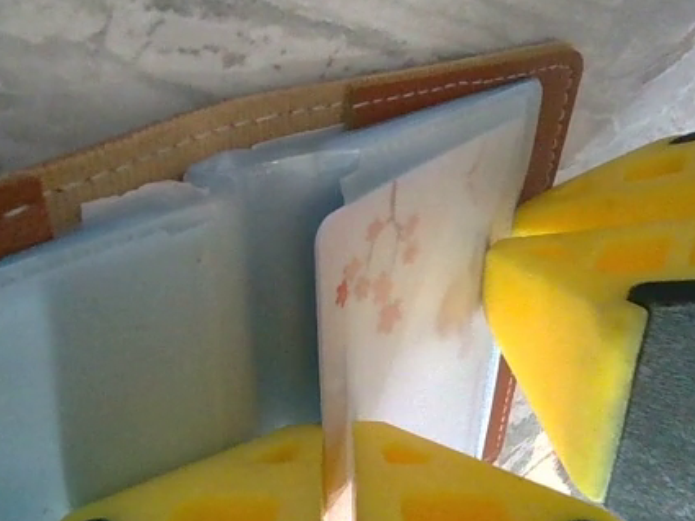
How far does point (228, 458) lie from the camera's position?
3.09 inches

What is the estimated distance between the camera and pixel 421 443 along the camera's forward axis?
8.3 centimetres

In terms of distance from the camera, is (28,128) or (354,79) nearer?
(28,128)

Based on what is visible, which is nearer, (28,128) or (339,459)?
(28,128)

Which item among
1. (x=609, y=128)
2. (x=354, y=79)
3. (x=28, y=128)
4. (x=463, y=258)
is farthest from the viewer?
(x=609, y=128)

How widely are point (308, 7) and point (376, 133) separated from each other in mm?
19

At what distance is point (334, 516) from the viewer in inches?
3.95

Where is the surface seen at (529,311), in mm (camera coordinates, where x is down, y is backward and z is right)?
(8, -104, 29)

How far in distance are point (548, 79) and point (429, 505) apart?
0.255 ft

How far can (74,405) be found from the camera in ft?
0.225

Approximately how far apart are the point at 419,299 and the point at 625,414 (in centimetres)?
3.2

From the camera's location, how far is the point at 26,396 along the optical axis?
6.5 centimetres

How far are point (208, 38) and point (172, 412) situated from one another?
0.044 metres

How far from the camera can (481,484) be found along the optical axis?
2.87 inches

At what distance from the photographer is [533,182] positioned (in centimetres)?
12.4

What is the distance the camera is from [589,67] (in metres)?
0.127

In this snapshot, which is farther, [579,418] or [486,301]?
[486,301]

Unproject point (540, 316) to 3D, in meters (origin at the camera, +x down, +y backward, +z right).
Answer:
(0.008, -0.101, 0.030)

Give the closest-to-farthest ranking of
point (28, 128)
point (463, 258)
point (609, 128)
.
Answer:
point (28, 128) < point (463, 258) < point (609, 128)

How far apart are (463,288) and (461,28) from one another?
0.142 ft

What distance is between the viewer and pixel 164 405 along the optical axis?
7.6 cm

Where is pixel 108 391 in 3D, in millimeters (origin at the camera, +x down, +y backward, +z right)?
(14, -71, -26)

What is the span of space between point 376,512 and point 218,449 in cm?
2.7
